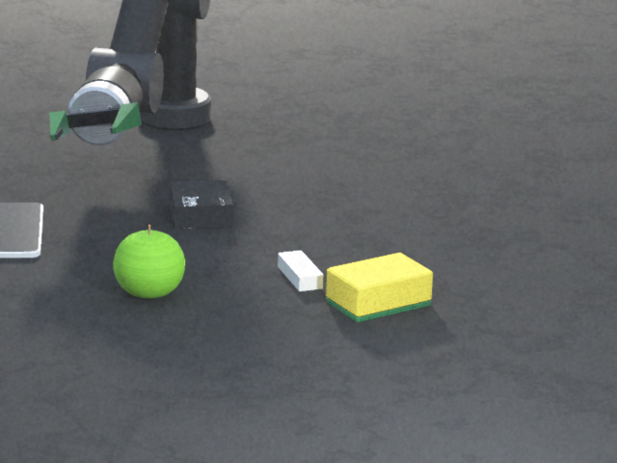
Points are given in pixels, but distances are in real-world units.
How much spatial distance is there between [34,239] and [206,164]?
34.5cm

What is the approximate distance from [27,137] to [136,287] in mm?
568

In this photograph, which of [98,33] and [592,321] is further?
[98,33]

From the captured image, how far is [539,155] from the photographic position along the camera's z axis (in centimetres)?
260.0

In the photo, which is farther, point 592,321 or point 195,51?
point 195,51

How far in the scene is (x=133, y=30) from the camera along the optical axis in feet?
8.027

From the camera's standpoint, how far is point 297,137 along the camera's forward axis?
2.636 metres

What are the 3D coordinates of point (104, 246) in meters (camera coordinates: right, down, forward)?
(-0.234, 0.017, 2.259)

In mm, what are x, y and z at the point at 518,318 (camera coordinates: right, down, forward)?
(225, 94, 2110)

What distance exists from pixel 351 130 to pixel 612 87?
1.492ft

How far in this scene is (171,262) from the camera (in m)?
2.094

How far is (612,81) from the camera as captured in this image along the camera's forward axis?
2919 mm

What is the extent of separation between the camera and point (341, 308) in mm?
2106

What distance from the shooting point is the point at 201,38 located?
3.058 meters

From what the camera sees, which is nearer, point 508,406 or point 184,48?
point 508,406

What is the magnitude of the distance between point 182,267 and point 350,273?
18.0 cm

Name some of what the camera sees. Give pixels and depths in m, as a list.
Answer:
- sponge [379,286]: 2.084 m

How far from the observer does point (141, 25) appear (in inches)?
96.48
